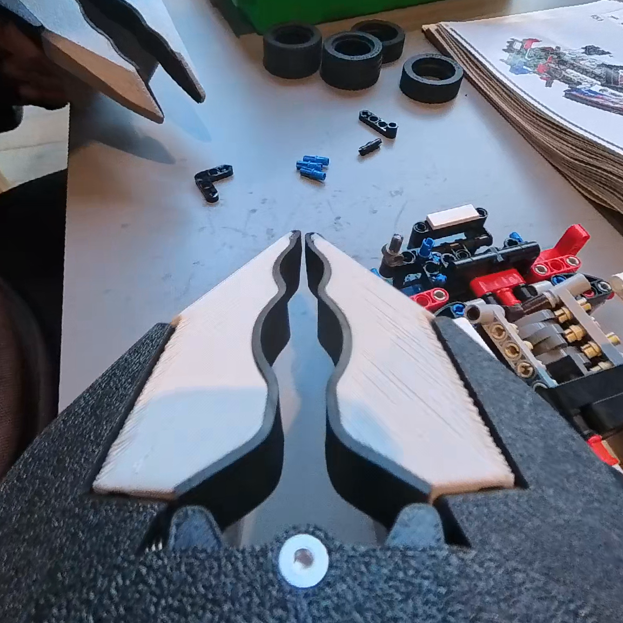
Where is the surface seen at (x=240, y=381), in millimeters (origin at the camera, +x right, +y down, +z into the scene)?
(-13, 12, 82)

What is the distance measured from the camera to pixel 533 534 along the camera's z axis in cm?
6.1

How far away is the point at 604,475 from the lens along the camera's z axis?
68mm

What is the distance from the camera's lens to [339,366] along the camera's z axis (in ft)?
0.300

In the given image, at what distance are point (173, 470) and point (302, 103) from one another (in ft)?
0.939

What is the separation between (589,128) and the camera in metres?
0.243

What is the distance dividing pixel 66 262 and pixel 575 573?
0.235 meters

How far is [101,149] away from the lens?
0.266 meters

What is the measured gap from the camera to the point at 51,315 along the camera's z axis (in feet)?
0.971

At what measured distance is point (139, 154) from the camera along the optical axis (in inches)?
10.39

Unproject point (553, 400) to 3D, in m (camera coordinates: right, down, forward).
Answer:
(0.072, 0.026, 0.134)

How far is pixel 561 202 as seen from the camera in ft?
0.815

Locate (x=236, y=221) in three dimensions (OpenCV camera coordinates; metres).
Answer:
(-0.042, -0.052, 0.236)

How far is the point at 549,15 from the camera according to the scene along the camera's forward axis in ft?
1.187
